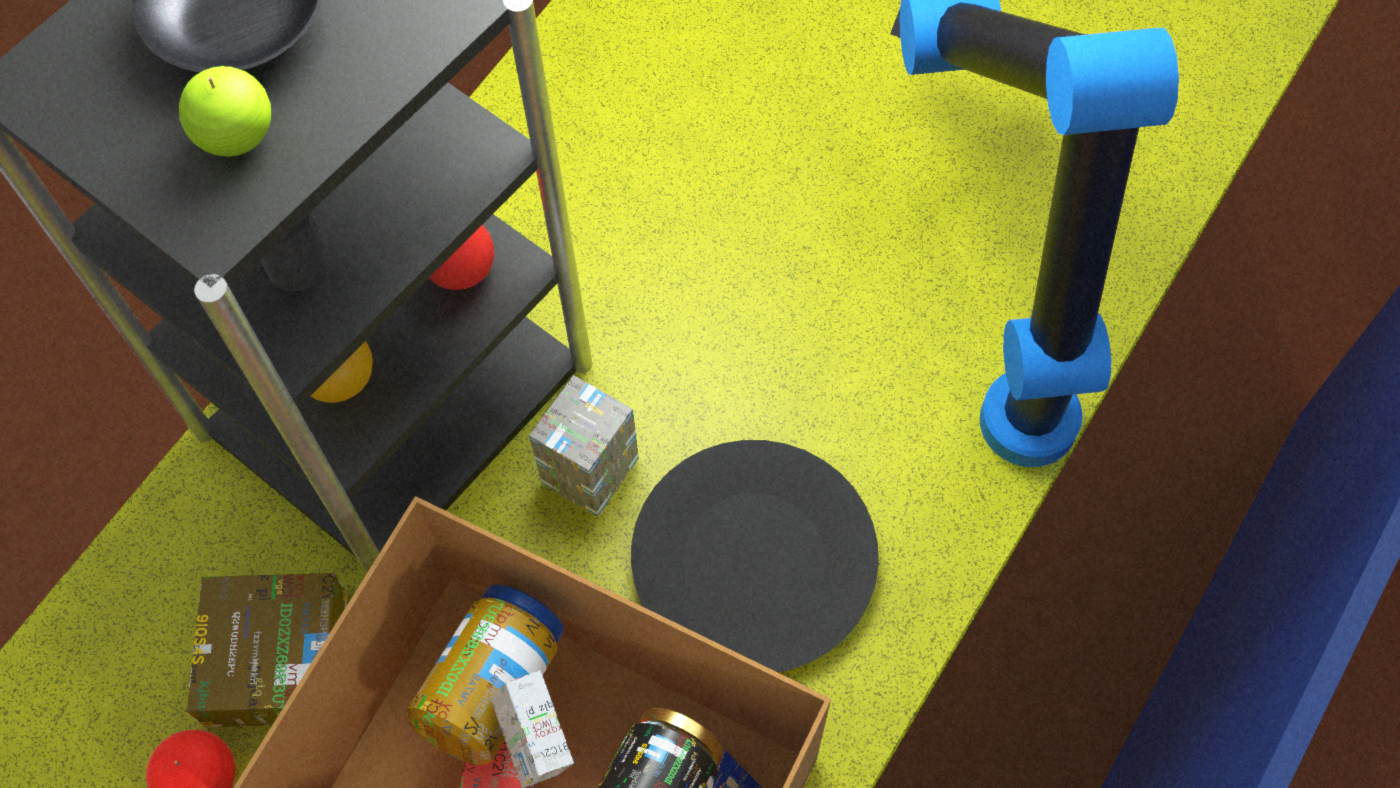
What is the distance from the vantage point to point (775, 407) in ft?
5.50

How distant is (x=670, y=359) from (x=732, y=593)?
0.27 m

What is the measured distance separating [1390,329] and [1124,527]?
626mm

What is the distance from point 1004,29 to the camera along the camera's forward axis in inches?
54.62

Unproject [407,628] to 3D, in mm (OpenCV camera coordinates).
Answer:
(-277, 222, 1522)

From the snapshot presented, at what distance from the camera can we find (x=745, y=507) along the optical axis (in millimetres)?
1626

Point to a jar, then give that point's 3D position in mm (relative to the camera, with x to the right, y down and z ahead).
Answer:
[480,669], at (-188, 236, 1378)

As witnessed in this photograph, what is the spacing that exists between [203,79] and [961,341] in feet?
2.94

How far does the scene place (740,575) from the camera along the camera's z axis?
5.233 ft

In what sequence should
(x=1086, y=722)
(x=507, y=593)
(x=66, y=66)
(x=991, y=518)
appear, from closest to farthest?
(x=66, y=66) → (x=507, y=593) → (x=991, y=518) → (x=1086, y=722)

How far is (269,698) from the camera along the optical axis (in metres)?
1.49

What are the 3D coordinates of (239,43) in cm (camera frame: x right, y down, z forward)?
(-32.8, -25.0, 114.6)

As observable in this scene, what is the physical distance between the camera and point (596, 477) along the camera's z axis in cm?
155.1

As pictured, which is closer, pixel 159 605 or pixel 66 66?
pixel 66 66

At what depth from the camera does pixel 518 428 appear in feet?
5.45

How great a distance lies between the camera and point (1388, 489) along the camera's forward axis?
1.43 meters

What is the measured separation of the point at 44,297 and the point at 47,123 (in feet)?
6.00

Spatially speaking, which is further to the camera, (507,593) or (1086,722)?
(1086,722)
